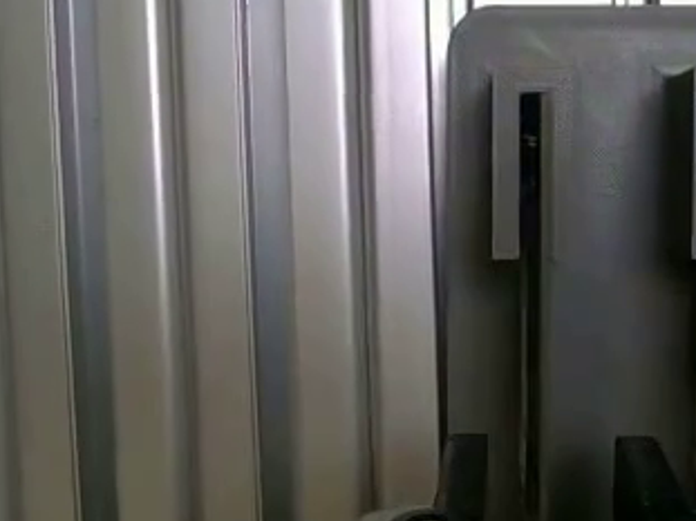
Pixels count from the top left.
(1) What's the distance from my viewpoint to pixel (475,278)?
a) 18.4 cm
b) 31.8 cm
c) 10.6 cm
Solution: a) 18.4 cm
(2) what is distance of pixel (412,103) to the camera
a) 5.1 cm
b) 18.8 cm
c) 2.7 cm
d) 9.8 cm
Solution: b) 18.8 cm
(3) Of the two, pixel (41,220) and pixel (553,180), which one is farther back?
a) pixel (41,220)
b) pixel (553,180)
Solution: a) pixel (41,220)
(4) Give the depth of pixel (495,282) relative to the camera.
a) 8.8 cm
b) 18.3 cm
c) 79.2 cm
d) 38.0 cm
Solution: b) 18.3 cm
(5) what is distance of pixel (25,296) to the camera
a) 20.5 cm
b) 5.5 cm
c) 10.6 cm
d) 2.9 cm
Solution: a) 20.5 cm
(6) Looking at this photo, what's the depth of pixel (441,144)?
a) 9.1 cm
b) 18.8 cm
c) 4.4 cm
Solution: b) 18.8 cm
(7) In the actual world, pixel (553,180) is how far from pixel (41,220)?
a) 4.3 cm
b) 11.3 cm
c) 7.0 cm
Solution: b) 11.3 cm
